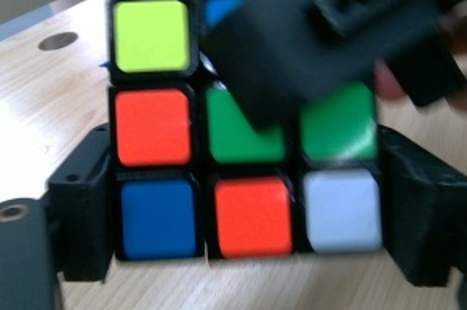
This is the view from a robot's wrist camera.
**Range to the cube? Roughly is fine.**
8 cm.

**Is the cube small enough across to fit a 3 cm opening?**
Yes.

